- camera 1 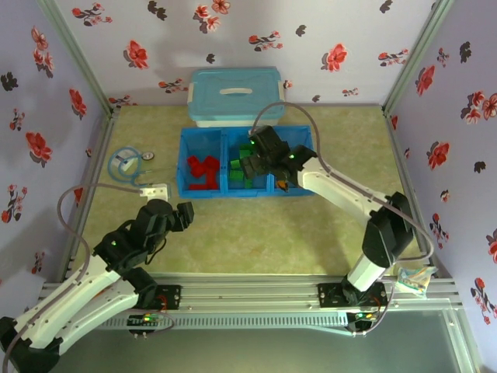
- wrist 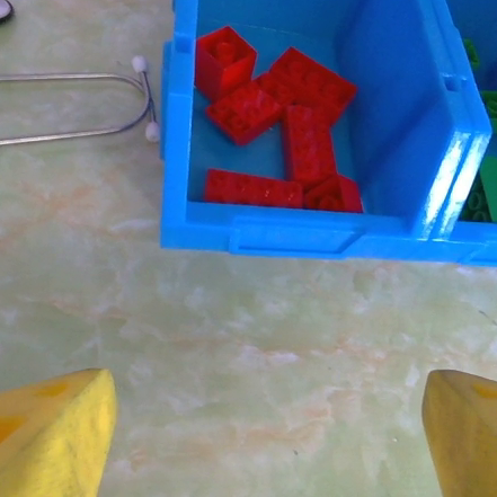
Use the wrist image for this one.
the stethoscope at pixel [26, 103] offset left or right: Left by 7 in
